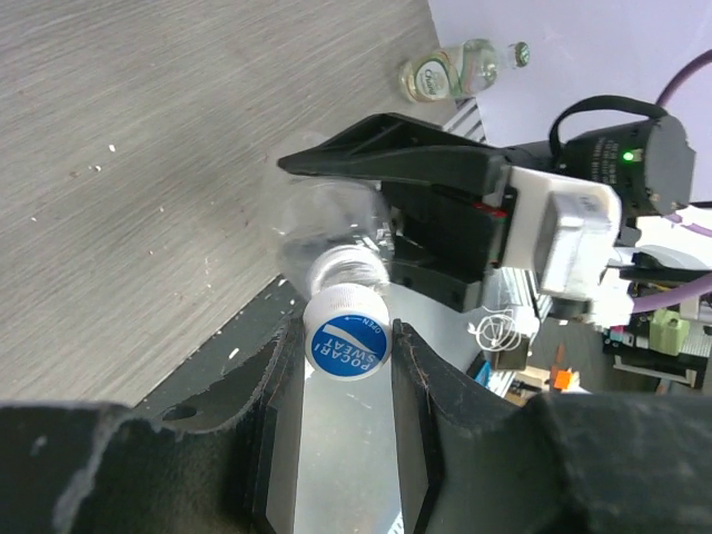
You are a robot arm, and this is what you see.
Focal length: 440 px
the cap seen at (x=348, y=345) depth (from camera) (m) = 0.138
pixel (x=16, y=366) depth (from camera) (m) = 0.319
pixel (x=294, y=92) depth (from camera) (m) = 0.480
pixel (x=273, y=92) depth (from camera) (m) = 0.460
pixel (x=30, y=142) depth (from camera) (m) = 0.313
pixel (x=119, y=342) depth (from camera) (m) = 0.370
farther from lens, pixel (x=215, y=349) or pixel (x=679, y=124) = pixel (x=215, y=349)
